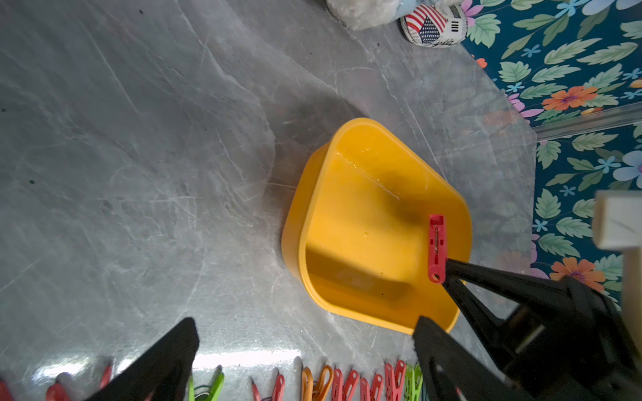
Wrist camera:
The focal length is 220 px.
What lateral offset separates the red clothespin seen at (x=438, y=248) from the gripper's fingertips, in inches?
4.3 to the right

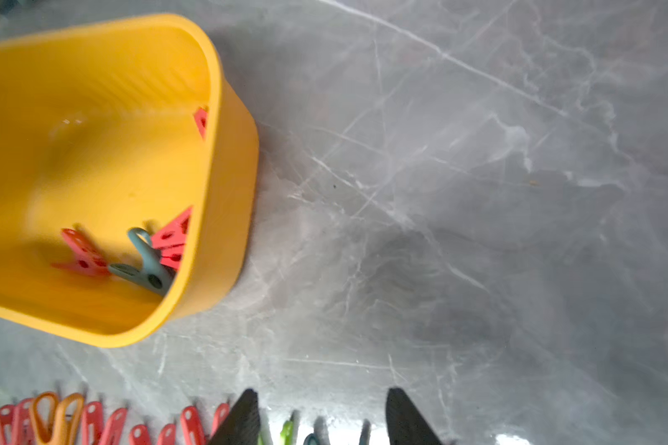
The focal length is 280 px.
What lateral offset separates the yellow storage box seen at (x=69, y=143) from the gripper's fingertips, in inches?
8.7 to the left

